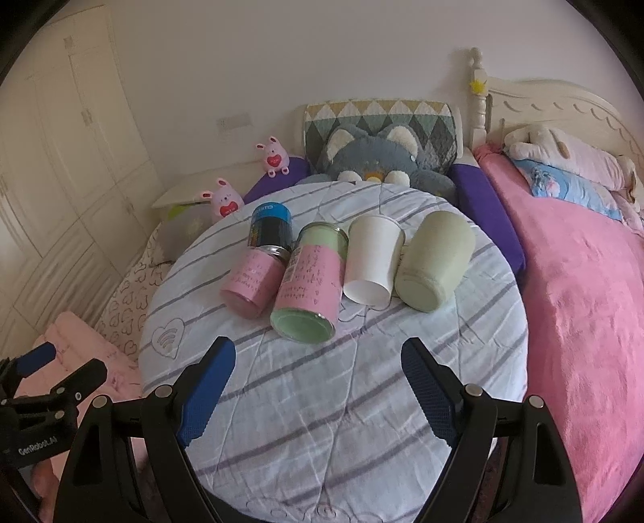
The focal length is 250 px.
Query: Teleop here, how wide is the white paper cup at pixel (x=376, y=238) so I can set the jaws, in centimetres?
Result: I'd estimate 5.8 centimetres.
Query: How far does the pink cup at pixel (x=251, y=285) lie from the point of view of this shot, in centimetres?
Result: It's roughly 27.4 centimetres from the lens.
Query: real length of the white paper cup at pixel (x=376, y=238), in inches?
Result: 4.2 inches, roughly.
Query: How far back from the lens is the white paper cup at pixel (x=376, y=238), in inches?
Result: Its depth is about 10.5 inches.
